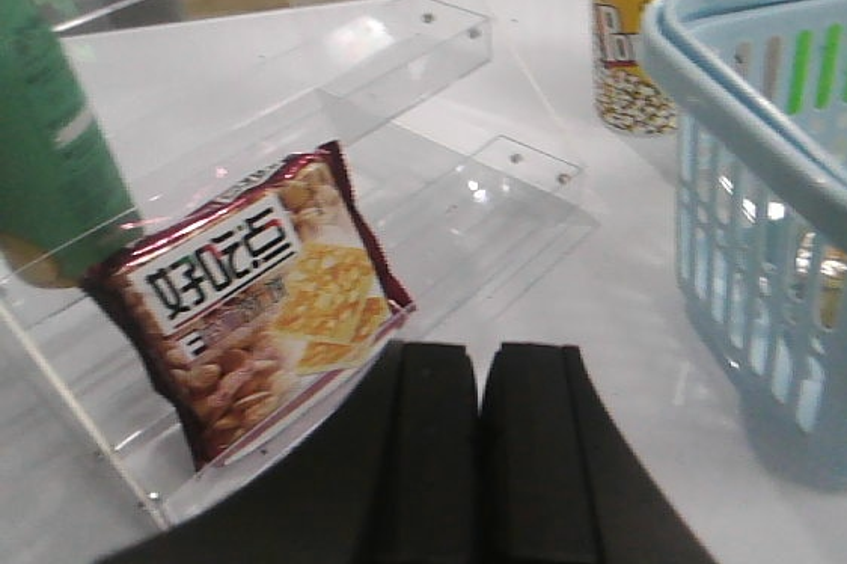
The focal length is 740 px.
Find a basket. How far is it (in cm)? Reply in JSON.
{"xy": [811, 74], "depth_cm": 42.9}
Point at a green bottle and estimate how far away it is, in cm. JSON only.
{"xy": [68, 213], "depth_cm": 34.0}
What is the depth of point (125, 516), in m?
0.38
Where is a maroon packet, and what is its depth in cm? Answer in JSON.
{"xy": [249, 306], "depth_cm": 37.0}
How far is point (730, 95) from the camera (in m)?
0.30
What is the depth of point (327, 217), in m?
0.40
